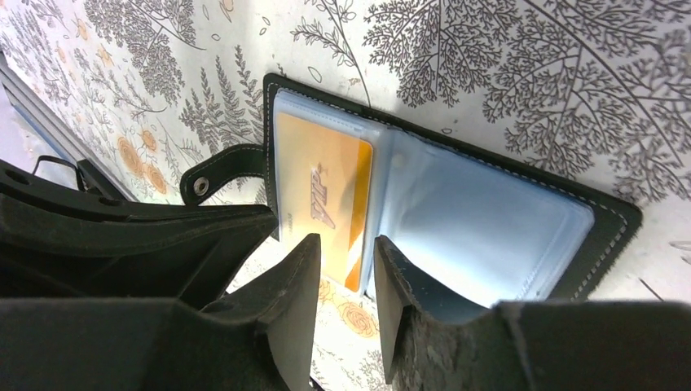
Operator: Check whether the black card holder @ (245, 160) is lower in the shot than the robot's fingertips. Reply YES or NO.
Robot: NO
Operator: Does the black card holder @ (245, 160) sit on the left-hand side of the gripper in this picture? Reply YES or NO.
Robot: YES
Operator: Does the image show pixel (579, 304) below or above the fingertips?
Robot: below
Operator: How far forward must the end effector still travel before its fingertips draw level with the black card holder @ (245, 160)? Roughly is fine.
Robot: roughly 2 in
